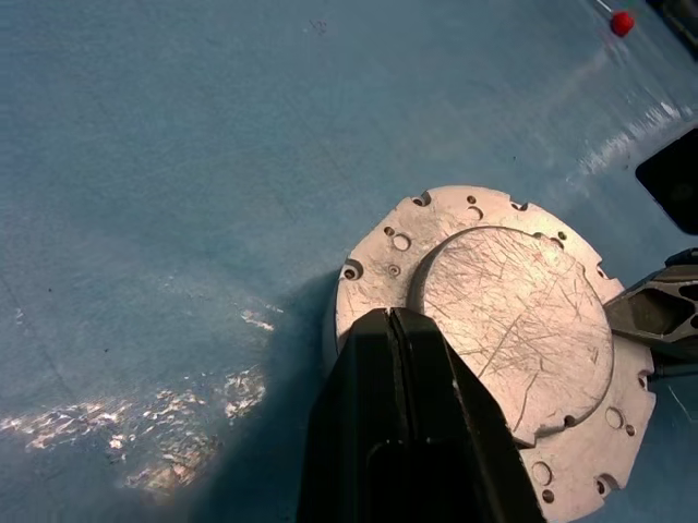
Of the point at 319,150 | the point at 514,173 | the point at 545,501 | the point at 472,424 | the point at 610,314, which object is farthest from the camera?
the point at 514,173

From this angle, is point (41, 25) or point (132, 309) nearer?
point (132, 309)

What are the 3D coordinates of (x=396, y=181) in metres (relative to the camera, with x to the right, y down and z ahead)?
(0.019, -0.038, 0.187)

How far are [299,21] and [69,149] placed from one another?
12.6cm

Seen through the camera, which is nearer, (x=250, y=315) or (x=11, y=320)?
(x=11, y=320)

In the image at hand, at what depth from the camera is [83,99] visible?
138mm

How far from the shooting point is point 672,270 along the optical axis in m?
0.150

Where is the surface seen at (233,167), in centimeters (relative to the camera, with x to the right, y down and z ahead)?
(-4.2, -3.6, 15.1)

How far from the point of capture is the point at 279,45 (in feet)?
0.616

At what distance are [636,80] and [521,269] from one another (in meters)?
0.420

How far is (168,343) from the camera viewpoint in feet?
0.384

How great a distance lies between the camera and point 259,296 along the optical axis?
13.5 centimetres

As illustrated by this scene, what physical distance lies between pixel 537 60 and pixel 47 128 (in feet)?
1.056

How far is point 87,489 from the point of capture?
9.6cm

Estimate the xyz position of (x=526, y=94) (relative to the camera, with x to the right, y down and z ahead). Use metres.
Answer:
(0.117, -0.117, 0.286)

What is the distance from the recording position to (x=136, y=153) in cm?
13.7

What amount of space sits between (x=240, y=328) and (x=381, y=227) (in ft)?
0.170

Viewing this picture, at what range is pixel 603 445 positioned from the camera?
109 mm

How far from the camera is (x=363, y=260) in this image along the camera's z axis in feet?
0.365

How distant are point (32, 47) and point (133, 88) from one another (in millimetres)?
34

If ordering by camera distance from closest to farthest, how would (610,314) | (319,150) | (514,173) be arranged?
1. (610,314)
2. (319,150)
3. (514,173)

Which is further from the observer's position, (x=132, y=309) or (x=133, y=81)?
(x=133, y=81)
